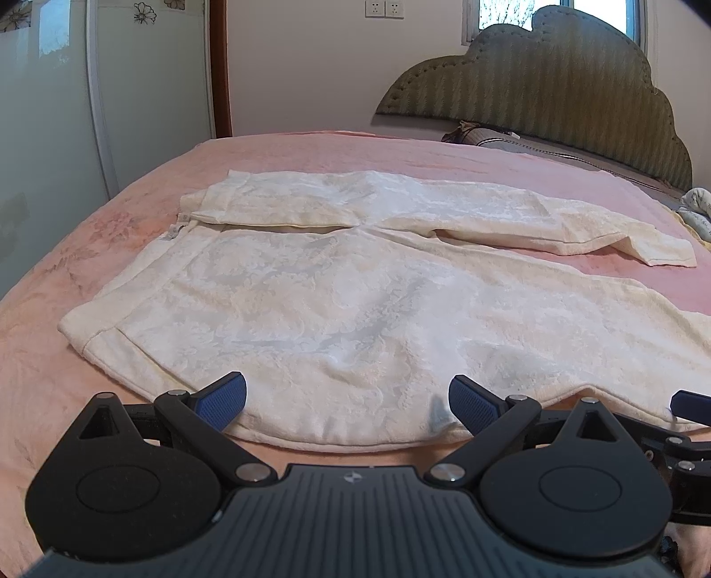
Prompt: How distant is point <105, 193> from point <394, 66>, in centimeters?
Response: 133 cm.

Prompt: Point <549, 239> is how far from the camera, in centimeters?
Response: 34 cm.

Prompt: Distance of point <523, 366> from the lens, in centimeters?
Response: 18 cm.

Prompt: Who's farther from the camera here, point <105, 193> or point <233, 132>?
Response: Point <233, 132>.

